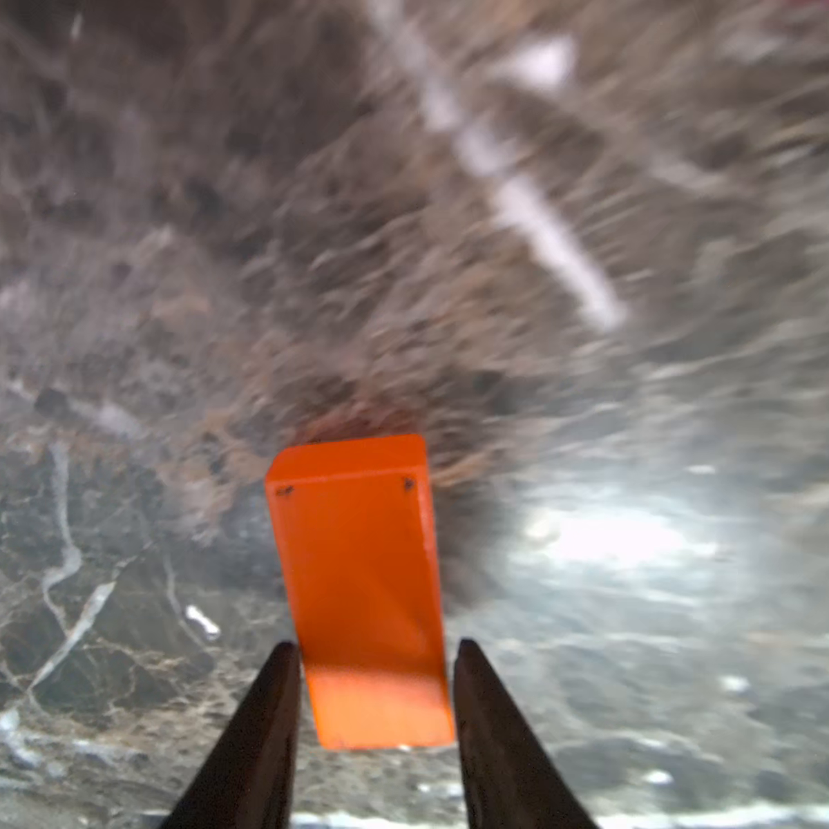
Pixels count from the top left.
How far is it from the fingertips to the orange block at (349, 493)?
3.8 centimeters

